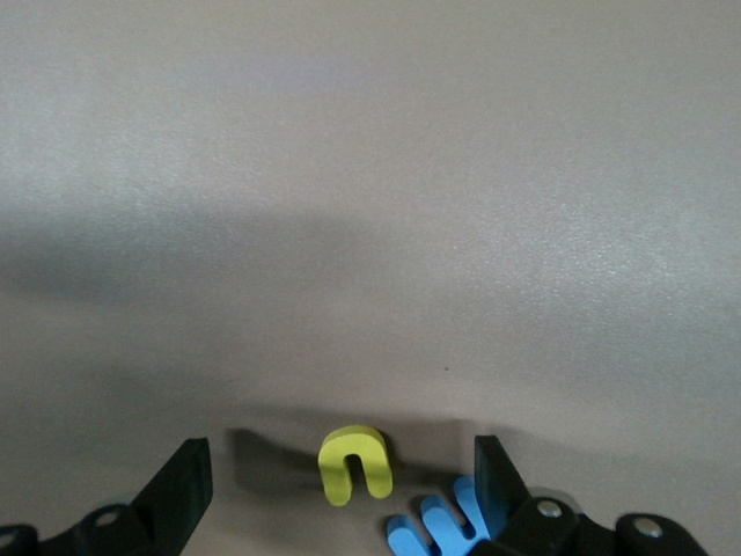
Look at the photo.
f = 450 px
with the gripper stationary, does the blue E-shaped letter located at (440, 527) need to move left to line up with it?
Yep

If the gripper has to get closer to the blue E-shaped letter located at (440, 527), which way should it move vertically in the image, down or up?
down

Which direction on screen, down or up, brings the small yellow u-shaped letter located at (353, 443) to the blue E-shaped letter located at (440, 527)?
down

